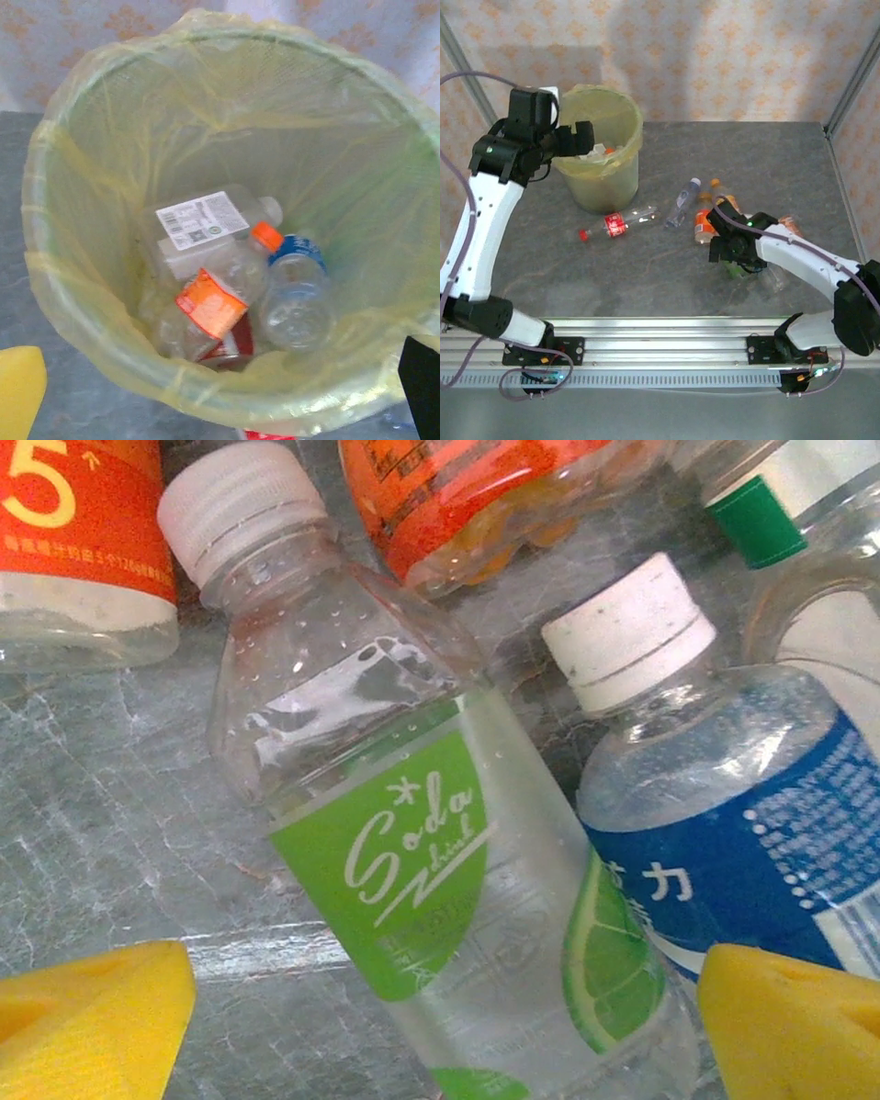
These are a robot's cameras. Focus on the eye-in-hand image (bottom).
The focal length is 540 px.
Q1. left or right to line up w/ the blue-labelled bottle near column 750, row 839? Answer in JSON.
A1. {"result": "right"}

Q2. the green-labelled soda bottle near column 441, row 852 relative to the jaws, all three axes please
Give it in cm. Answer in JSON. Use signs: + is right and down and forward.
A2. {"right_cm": -0.1, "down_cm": -1.6, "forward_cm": 1.2}

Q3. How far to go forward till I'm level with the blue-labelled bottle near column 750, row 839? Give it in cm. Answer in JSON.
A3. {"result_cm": 1.1}

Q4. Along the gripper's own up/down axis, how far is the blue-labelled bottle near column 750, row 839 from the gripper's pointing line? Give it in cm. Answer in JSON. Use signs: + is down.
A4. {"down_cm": -2.0}

